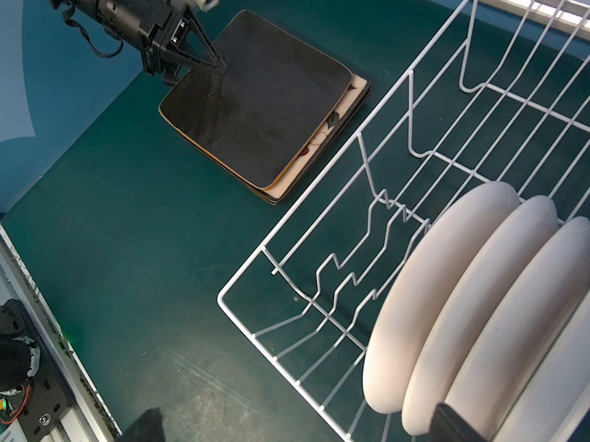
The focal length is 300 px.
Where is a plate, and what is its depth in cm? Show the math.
Pixel: (446, 251)
Edge pixels: (366, 399), (491, 182)
Size in the image = sqrt((491 - 366)^2 + (399 - 182)^2) = 250 px
Physical size: about 16.4 cm
Distance = focal length * physical size / size in the image = 300 * 16.4 / 250 = 19.7 cm
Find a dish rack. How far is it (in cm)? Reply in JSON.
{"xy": [575, 108], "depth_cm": 35.7}
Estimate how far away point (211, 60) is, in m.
0.44
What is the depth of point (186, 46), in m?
0.39
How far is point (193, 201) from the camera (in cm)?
45.7
